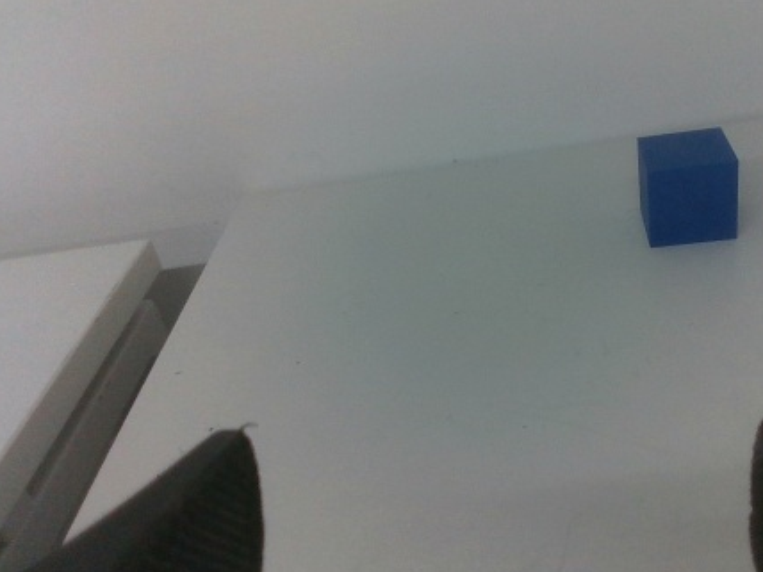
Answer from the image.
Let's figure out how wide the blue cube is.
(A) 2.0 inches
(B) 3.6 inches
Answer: A
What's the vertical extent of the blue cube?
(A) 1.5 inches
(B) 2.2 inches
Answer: B
